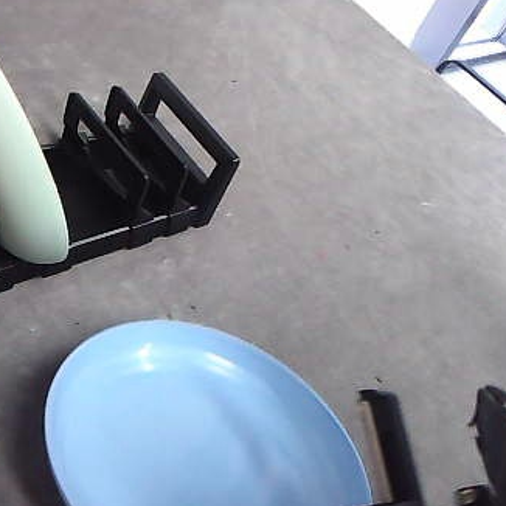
the blue plate at pixel 205,467 vertical displacement from gripper boresight, wrist camera: Down by 22.5cm
L/R offset from the jaws to the blue plate at pixel 205,467: Left by 0.7cm
the blue plate at pixel 205,467 depth estimate: 45.5cm
